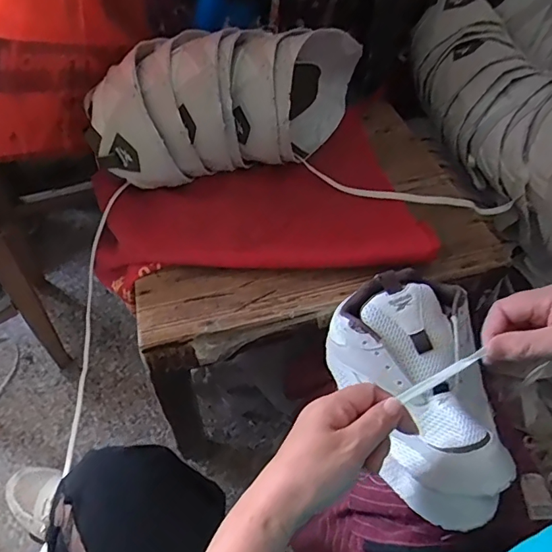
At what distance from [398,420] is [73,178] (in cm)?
81.2

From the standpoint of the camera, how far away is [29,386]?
0.929 metres

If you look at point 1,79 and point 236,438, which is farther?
point 236,438

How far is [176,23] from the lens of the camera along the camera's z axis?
27.36 inches

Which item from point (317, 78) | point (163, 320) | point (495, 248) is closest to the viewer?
point (163, 320)

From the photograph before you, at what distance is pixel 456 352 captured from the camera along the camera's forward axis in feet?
1.497

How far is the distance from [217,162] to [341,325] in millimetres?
241

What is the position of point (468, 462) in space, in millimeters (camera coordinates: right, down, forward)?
(160, 156, 406)

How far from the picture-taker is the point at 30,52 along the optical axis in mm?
466

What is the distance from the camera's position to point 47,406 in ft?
2.976

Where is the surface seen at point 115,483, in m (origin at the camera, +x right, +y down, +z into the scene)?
(-0.142, 0.184, 0.430)

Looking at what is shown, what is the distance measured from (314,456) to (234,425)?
588 millimetres

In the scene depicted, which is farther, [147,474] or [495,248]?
[495,248]

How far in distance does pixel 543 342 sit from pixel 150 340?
35.1 cm

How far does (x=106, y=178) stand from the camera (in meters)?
0.587

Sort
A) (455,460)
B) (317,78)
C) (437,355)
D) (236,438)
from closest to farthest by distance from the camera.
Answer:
(455,460)
(437,355)
(317,78)
(236,438)

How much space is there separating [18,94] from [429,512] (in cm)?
55.7

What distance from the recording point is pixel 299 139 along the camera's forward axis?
25.30 inches

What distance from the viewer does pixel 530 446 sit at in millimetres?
835

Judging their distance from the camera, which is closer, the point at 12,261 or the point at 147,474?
the point at 147,474

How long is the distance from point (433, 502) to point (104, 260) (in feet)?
1.425

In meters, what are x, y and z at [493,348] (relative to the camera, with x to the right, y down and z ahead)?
(0.176, 0.059, 0.394)

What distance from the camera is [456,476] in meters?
0.410
